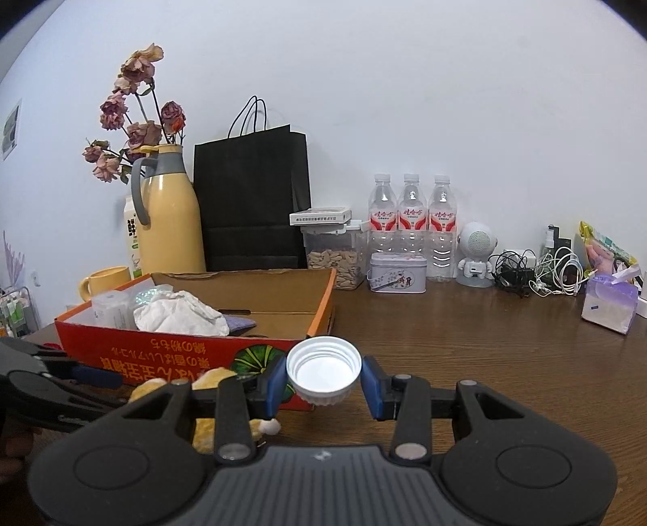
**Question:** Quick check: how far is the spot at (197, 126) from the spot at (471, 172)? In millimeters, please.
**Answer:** 692mm

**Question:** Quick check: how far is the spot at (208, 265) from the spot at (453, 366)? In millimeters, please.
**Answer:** 552mm

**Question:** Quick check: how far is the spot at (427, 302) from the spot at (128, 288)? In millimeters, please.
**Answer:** 493mm

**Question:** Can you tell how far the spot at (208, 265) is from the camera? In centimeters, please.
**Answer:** 64.7cm

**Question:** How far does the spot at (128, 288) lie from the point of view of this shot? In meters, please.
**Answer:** 0.404m

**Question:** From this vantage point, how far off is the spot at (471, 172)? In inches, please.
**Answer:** 22.3in

